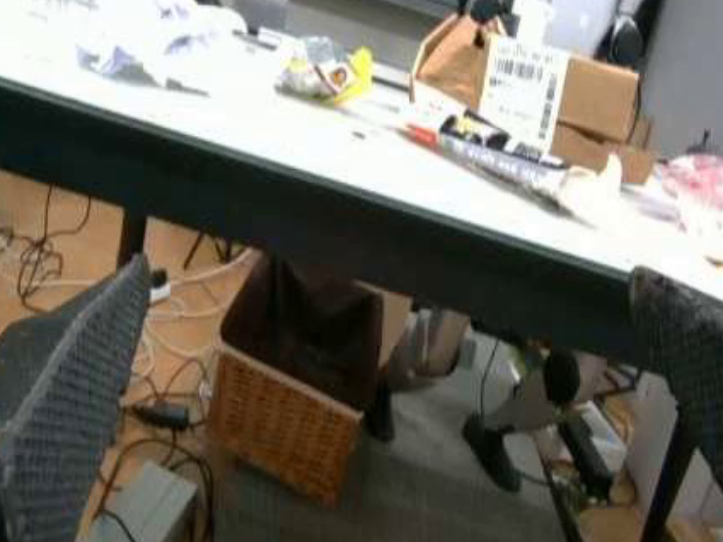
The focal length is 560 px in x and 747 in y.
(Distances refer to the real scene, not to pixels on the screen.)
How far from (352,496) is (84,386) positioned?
116.3 cm

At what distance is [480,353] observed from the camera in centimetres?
193.5

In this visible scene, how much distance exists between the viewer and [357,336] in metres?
1.448

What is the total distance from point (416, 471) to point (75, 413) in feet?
4.274

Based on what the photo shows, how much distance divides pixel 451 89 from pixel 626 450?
5.428ft

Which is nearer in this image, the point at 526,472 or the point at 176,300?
the point at 526,472

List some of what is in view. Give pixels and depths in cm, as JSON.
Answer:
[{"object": "crumpled tissue", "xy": [156, 21], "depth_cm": 36.4}]

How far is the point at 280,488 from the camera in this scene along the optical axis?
45.41 inches

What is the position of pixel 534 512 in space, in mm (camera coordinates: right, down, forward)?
(409, 428, 1333)

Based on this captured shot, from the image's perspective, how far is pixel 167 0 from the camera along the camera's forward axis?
14.54 inches

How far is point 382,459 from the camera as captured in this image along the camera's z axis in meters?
1.330

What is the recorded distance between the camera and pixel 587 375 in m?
1.212

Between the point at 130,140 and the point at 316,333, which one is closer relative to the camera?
the point at 130,140

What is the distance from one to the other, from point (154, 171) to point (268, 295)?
1.065 meters

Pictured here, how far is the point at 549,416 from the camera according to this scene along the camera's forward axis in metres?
1.271

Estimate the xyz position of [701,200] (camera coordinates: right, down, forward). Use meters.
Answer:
(0.251, -0.039, 0.421)

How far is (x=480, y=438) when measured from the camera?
4.755 ft
